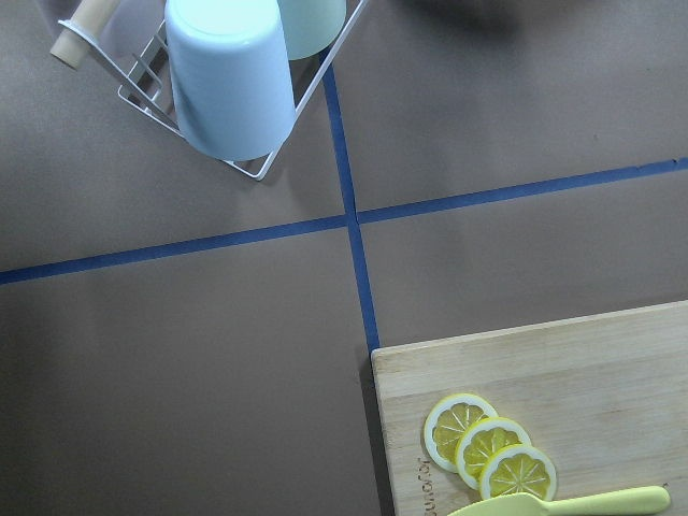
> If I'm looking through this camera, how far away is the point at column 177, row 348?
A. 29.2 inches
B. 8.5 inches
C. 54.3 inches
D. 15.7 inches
D.
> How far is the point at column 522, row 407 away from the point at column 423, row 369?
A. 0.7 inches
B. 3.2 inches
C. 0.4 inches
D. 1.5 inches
B.
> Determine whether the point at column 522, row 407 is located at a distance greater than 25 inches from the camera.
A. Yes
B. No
B.
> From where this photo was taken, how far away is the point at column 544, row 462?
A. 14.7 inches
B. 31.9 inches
A.
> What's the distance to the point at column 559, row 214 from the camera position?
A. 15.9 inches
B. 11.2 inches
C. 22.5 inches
A.
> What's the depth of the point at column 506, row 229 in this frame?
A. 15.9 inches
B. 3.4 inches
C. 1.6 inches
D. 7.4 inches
A.
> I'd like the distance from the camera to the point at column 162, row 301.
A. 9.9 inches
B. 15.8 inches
B.
